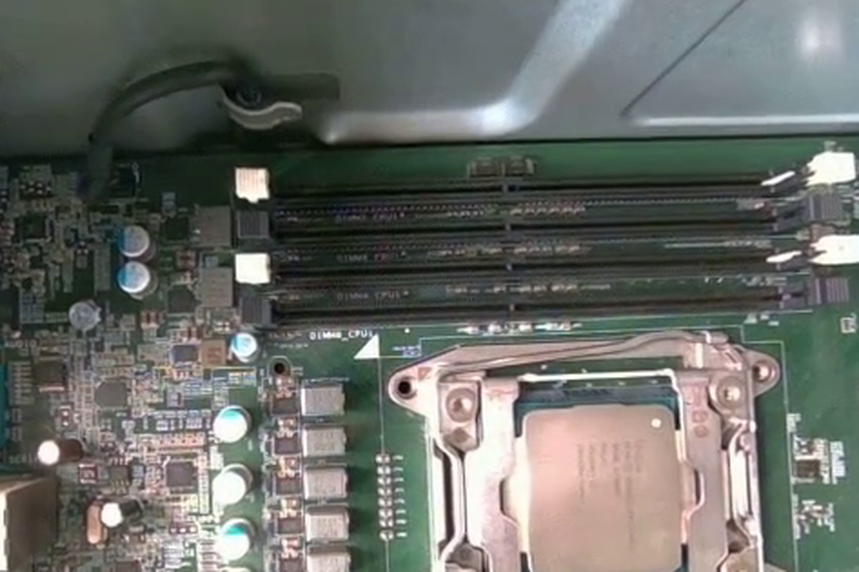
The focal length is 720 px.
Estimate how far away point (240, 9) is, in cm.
12.9
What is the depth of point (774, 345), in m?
0.189
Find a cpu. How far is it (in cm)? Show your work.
Position in the image: (607, 489)
Edges: (503, 493), (681, 493)
Size in the image = 681 - 503 = 178 px
Real size ~ 4.5 cm
Distance = focal length * real size / size in the image = 720 * 4.5 / 178 = 18.2 cm
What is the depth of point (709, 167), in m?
0.189
